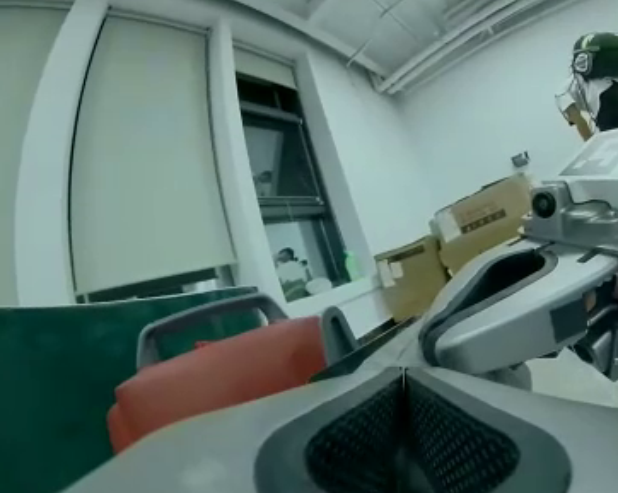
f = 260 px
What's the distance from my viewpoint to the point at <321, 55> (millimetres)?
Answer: 2266 mm
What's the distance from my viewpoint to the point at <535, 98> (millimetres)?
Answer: 1676 mm
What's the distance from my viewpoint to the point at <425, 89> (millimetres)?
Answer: 2618 mm
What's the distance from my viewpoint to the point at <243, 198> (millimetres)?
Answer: 1402 mm
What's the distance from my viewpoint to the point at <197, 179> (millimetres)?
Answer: 1456 mm
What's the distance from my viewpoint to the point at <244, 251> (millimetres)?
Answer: 1404 mm
